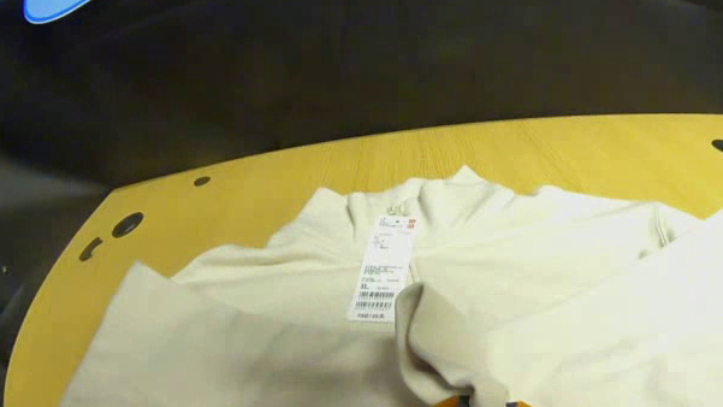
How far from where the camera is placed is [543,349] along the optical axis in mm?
180

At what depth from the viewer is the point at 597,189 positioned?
0.313 m

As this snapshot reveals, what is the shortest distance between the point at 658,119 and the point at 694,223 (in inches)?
12.02

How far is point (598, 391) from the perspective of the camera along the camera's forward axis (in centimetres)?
14.5

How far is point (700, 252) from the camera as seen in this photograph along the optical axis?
19.4cm

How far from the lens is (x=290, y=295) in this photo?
0.877 ft

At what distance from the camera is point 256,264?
30.2 centimetres

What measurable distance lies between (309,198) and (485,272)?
21.5 cm

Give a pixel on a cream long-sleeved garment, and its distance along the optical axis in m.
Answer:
(639, 336), 0.163 m

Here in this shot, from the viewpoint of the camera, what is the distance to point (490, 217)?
29.0 centimetres

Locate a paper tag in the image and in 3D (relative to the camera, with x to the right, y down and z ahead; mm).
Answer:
(381, 275), at (13, 57, 268)

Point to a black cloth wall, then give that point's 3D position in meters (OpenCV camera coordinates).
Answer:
[470,34], at (0.107, -0.219, 0.387)

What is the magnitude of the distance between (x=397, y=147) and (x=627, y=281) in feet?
1.057

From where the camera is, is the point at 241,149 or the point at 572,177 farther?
the point at 241,149

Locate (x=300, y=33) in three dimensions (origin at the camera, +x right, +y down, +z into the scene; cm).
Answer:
(-8.3, -21.2, 39.5)

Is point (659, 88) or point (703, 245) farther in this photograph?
point (659, 88)

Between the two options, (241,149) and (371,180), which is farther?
(241,149)

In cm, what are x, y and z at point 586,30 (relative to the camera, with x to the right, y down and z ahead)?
(24.4, -24.5, 36.0)

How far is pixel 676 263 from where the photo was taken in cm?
19.6

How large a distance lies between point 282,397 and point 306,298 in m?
0.086
